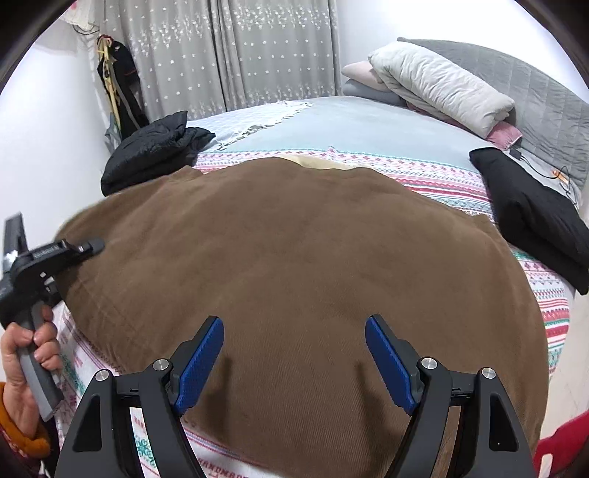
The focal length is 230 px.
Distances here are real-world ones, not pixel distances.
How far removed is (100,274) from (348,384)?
30.8 cm

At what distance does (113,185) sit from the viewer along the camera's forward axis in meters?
0.46

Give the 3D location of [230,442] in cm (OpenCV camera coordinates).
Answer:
(-4.3, 12.4, 11.1)

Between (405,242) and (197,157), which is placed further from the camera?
(197,157)

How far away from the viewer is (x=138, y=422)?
0.11 m

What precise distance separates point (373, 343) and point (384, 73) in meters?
1.55

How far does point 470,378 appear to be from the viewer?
0.06 meters

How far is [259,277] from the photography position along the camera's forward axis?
20.0 cm

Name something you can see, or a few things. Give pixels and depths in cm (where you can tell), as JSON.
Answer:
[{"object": "patterned blanket", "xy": [545, 291]}, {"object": "black jacket", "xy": [155, 151], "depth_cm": 43.3}, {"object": "large brown corduroy garment", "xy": [295, 265], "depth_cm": 20.6}, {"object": "black folded garment", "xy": [538, 213]}, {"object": "red chair", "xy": [563, 449]}, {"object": "grey headboard", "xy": [545, 107]}]

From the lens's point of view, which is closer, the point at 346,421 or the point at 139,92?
the point at 346,421

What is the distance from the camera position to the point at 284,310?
6.95 inches

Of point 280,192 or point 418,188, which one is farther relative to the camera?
point 418,188

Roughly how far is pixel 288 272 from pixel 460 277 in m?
0.17

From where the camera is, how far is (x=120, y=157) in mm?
432

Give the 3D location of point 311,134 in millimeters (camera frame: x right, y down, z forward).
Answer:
(51, -380, 621)

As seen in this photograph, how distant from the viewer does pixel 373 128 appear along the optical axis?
674 mm

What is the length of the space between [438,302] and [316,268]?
0.377 ft

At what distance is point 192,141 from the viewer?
52.8 centimetres
